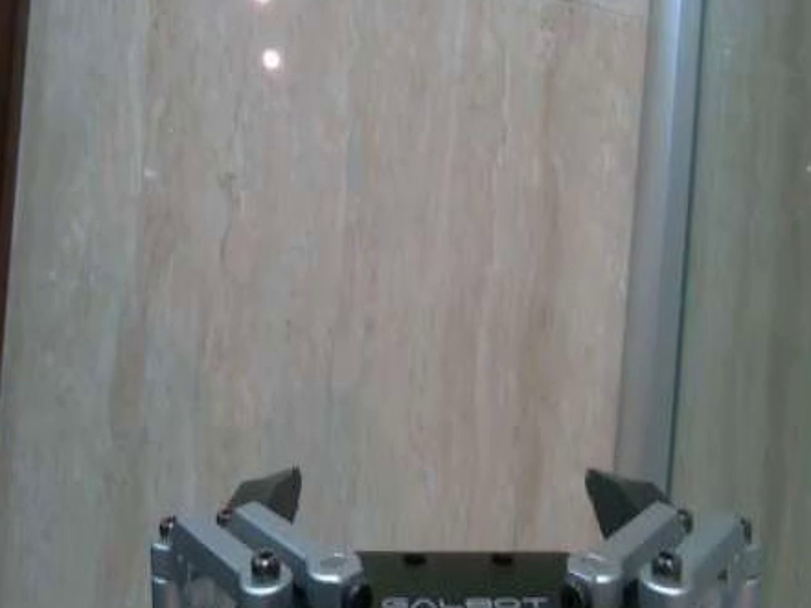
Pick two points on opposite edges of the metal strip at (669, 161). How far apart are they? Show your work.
True size ≈ 4.2 cm
Edge pixels: (639, 159), (690, 163)
Size in the image = √((690 − 639)² + (163 − 159)²) = 51 px
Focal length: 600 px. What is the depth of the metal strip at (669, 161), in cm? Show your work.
Distance = focal length × true size / size in the image = 600 × 4.2 / 51 = 49.4 cm
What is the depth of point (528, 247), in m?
0.52
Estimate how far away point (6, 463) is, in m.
0.44
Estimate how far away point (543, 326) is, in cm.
52.2
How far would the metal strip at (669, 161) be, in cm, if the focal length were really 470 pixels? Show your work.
Distance = focal length × true size / size in the image = 470 × 4.2 / 51 = 38.7 cm
